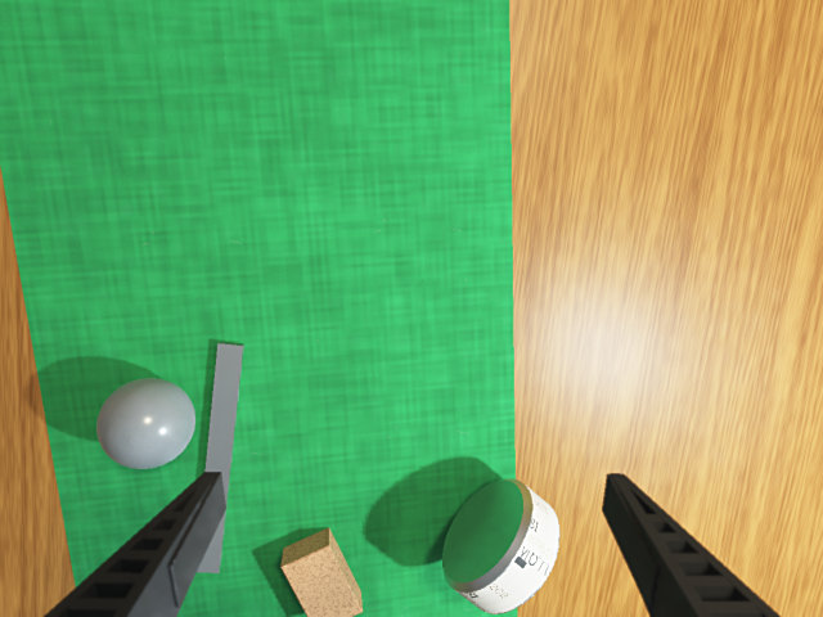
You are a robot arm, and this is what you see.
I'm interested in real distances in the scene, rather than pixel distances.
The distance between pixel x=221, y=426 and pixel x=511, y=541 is 0.207 m.
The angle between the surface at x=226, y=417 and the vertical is 90 deg.
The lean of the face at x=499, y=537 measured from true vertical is 0 deg.
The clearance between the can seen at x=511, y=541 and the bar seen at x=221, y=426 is 0.157 m.
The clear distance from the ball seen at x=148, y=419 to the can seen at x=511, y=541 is 0.193 m.
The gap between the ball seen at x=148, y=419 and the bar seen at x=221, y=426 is 0.012 m.
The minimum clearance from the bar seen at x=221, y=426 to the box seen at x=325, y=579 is 0.043 m.
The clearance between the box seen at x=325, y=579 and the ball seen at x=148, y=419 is 0.109 m.
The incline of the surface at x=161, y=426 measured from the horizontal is 36 deg.
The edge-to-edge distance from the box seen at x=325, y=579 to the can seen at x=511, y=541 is 0.068 m.
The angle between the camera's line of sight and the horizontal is 77 deg.
